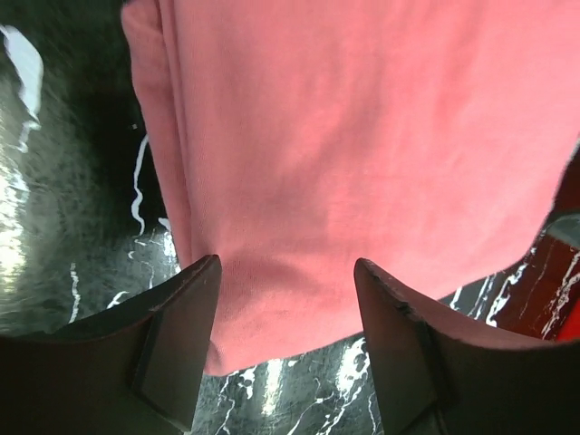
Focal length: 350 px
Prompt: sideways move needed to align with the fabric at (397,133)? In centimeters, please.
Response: Lining my fingers up with the fabric at (397,133) takes a sideways move of 5.6 cm to the right.

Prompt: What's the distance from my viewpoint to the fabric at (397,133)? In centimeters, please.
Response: The fabric at (397,133) lies at roughly 18.1 cm from the camera.

